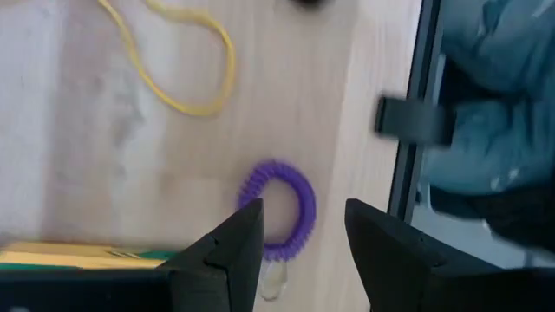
Question: What forward distance along the gripper's axis separates the fingertips from the purple coil located at (x=272, y=169)?
A. 1.6 inches
B. 2.9 inches
Answer: A.

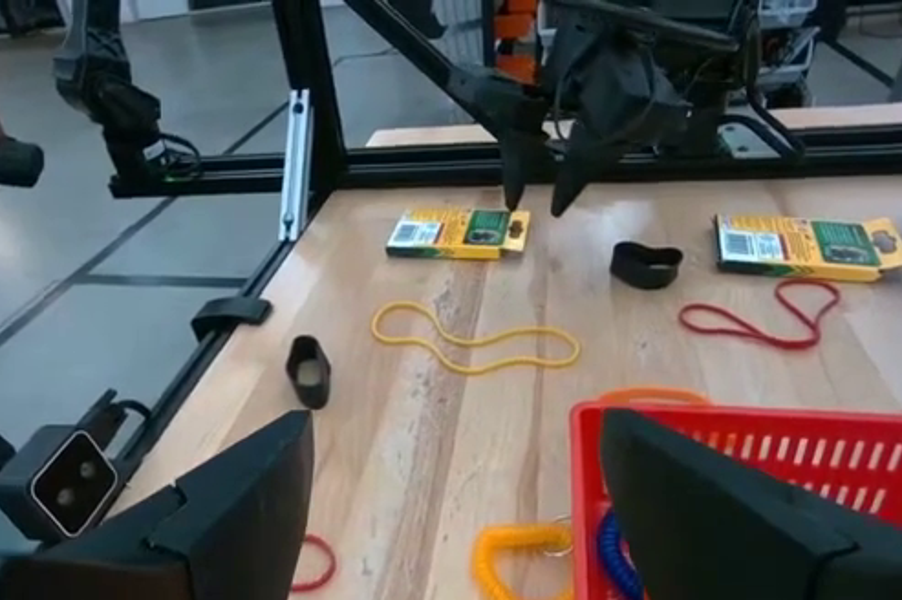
Question: What forward distance along the gripper's axis separates the fingertips from the red basket located at (x=893, y=465)?
A. 4.6 inches
B. 30.0 inches
C. 8.6 inches
D. 16.1 inches
Answer: A.

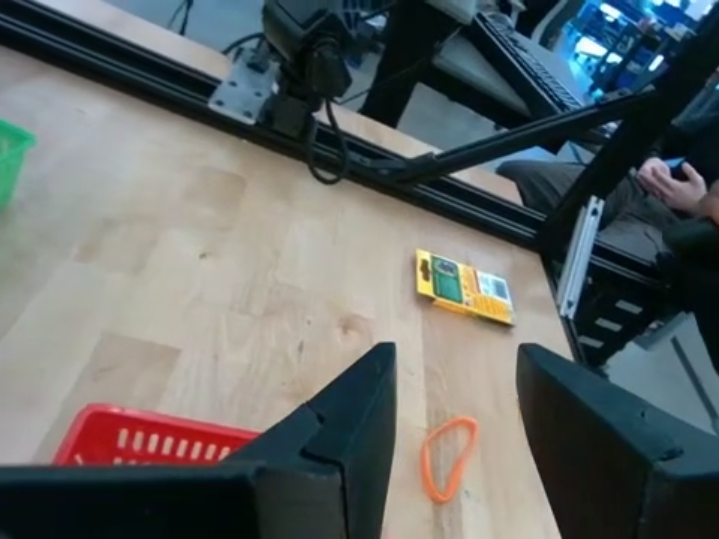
Question: What forward distance along the gripper's axis separates the fingertips from the red basket located at (x=119, y=434)?
A. 3.9 inches
B. 2.0 inches
Answer: A.

